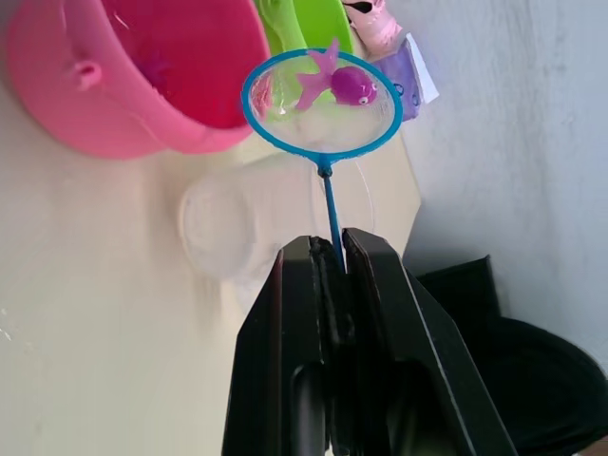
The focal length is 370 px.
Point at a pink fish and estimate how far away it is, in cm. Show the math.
Position in the image: (336, 86)
Endpoints: (297, 76), (364, 71)
Apparent size = √((364 − 297)² + (76 − 71)²) = 67 px
True size ≈ 3.3 cm
Distance = focal length × true size / apparent size = 370 × 3.3 / 67 = 18.2 cm
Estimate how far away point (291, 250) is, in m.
0.08
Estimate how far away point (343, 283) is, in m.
0.07
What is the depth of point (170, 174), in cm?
24.3
